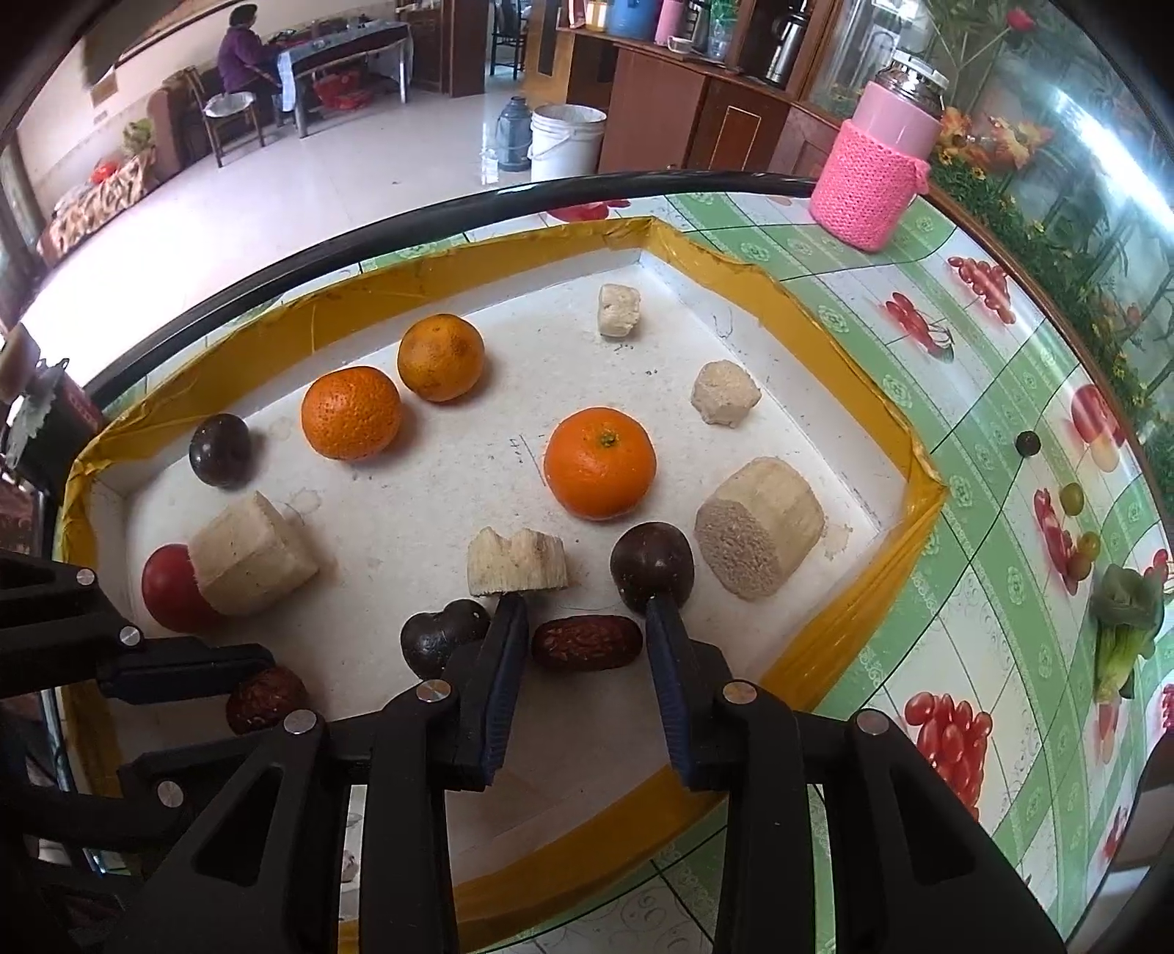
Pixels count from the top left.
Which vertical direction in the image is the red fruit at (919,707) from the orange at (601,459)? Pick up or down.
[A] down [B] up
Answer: A
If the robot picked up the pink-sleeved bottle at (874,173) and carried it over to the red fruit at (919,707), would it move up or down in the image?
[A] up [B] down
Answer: B
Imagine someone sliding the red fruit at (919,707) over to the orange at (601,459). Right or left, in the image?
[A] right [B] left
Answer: B
